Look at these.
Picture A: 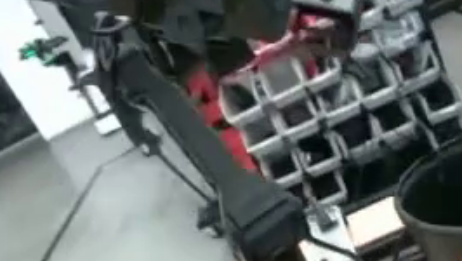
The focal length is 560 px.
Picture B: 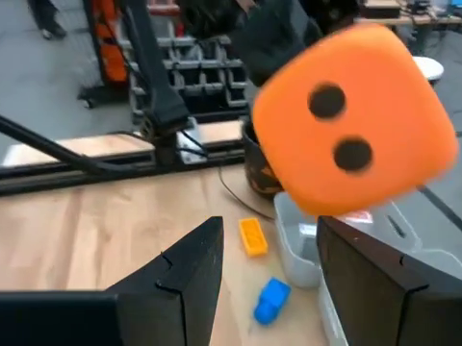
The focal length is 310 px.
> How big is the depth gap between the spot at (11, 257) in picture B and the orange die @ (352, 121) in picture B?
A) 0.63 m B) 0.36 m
B
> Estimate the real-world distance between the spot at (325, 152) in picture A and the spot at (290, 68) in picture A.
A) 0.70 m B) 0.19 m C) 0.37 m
C
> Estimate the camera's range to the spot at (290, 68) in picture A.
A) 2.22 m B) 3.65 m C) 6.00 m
A
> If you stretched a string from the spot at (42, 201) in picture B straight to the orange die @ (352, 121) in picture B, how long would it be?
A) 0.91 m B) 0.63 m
B
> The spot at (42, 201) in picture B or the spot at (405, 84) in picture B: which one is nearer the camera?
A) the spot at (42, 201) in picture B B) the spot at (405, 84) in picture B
B
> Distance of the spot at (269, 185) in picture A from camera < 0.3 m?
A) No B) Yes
A
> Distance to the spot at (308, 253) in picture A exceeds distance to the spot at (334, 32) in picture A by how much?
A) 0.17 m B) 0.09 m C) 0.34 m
C
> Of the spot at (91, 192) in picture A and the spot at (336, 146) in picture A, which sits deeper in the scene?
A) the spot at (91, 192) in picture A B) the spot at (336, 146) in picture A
A
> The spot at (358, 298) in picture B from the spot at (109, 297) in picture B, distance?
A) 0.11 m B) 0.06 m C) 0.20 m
B
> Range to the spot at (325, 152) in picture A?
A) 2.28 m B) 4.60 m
A
